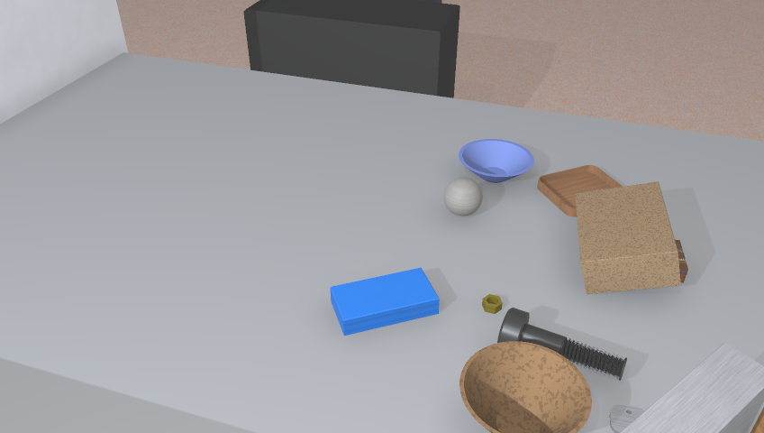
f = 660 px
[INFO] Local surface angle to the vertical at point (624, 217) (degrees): 73 deg
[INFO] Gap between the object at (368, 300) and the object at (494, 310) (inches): 1.7 inches
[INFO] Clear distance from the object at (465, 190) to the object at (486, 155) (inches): 1.0 inches
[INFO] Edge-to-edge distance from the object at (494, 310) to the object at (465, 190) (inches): 4.9 inches
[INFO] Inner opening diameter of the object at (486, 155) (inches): 3.2 inches
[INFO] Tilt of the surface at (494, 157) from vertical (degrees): 49 deg
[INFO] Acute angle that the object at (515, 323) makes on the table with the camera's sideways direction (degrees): 27 deg
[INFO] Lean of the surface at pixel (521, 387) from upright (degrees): 35 deg
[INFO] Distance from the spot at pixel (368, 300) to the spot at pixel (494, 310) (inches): 4.6 inches
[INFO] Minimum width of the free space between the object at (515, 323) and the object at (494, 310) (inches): 0.9 inches
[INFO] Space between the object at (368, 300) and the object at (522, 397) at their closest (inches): 3.5 inches
